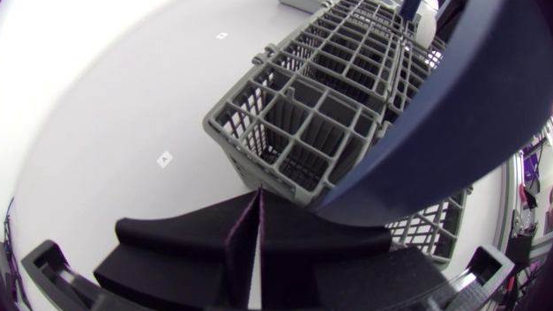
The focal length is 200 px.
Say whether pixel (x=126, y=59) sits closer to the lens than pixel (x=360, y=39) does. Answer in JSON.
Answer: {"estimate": false}
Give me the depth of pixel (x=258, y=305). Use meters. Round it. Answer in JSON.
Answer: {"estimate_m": 0.15}
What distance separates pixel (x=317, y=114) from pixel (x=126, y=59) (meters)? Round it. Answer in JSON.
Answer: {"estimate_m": 0.41}
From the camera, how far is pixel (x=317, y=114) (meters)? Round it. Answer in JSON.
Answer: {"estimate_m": 0.09}
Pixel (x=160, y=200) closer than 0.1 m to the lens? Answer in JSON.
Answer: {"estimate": false}
